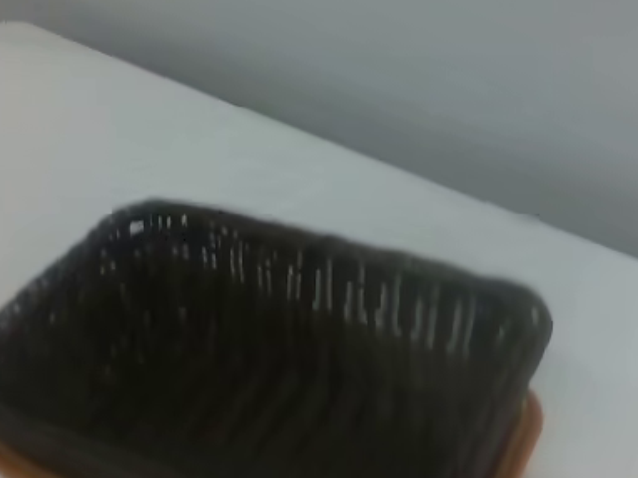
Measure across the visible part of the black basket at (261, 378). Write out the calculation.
Actual size ≈ 28.8 cm
Edge pixels: (26, 286), (493, 472)
Size in pixels = √((493 − 26)² + (472 − 286)²) = 503 px
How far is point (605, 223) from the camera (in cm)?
83.8
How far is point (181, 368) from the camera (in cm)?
68.8
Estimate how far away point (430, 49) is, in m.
0.818
